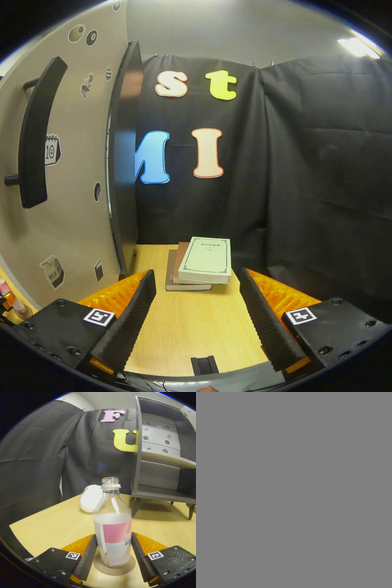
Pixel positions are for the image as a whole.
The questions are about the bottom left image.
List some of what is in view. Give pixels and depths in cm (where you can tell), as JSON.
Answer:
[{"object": "table", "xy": [54, 528], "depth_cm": 30.4}, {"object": "clear bottle", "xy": [113, 520]}, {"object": "round brown coaster", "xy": [115, 571]}, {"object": "grey cabinet", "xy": [158, 471], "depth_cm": 49.2}]

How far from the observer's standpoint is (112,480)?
0.401ft

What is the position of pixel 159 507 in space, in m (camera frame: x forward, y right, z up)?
(0.463, 0.406, -0.137)

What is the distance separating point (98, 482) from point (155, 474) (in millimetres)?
597

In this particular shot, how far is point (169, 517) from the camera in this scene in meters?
0.326

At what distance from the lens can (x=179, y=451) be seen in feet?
1.304

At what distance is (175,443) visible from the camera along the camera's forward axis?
393 mm

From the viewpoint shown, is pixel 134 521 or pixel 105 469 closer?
pixel 134 521

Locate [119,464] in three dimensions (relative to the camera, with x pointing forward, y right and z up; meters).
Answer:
(0.822, 0.207, 0.296)

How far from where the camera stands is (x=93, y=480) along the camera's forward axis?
975 millimetres

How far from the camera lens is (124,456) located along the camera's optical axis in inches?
30.83

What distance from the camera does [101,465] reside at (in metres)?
0.893

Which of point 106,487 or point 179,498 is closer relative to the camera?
point 106,487

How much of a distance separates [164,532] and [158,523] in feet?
0.261

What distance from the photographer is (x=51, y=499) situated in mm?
923

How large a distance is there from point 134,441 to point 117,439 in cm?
18.2

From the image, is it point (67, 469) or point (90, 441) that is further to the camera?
point (67, 469)

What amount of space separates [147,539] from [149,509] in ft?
1.431
